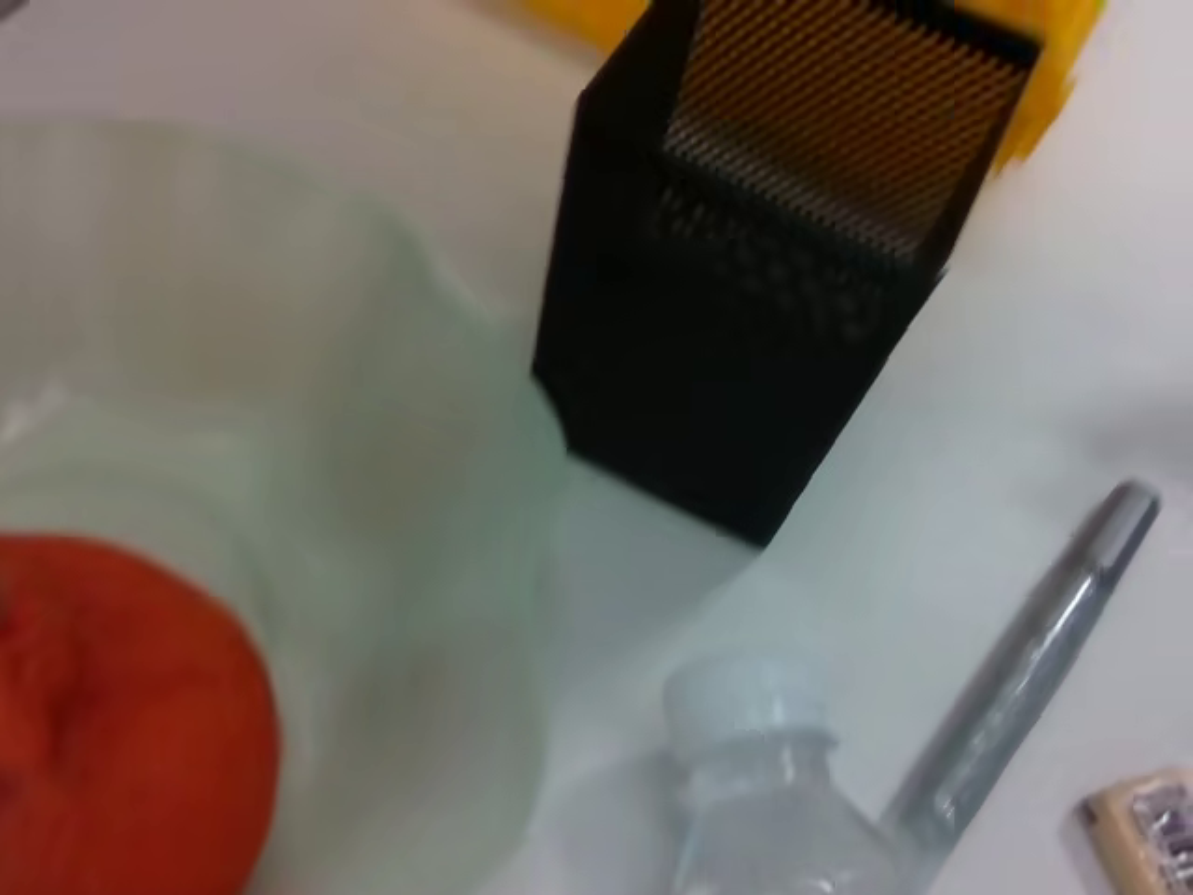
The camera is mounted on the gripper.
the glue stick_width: 0.8 inches
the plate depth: 11.0 inches
